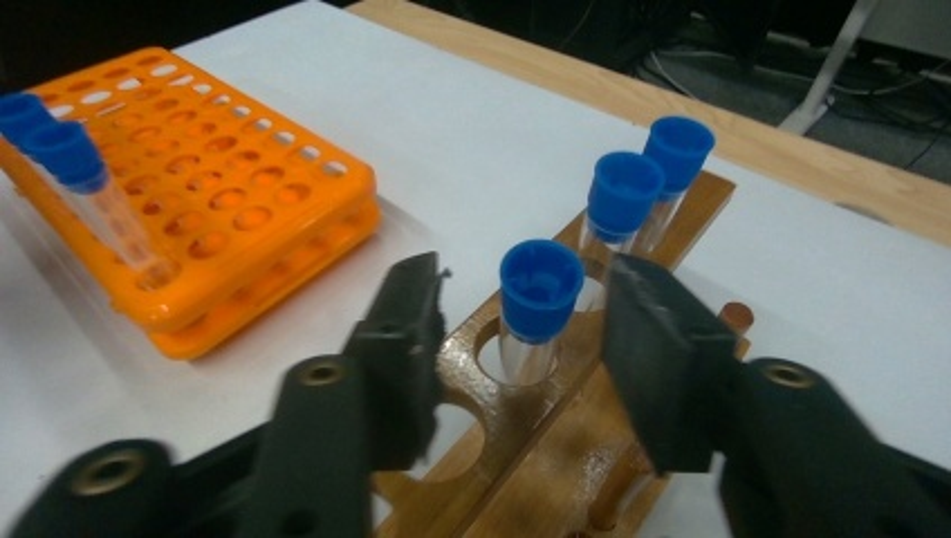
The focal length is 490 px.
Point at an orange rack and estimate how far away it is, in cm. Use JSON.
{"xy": [252, 196], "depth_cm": 23.4}
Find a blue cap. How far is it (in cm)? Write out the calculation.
Pixel: (543, 272)
Endpoints: (503, 291), (577, 291)
Apparent size = 577 - 503 = 74 px
Actual size ~ 1.2 cm
Distance from the camera = focal length * actual size / apparent size = 490 * 1.2 / 74 = 7.9 cm
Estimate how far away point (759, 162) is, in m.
0.352
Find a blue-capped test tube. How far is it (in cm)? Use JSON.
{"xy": [57, 144], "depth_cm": 14.8}
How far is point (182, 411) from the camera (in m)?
0.212
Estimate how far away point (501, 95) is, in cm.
38.5
